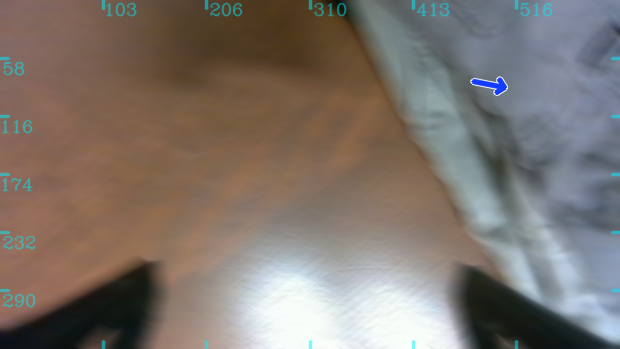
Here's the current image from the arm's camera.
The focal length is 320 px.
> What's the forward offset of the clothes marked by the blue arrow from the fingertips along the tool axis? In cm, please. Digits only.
7.0
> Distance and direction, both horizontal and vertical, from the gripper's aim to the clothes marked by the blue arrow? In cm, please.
8.7 right and 4.8 up
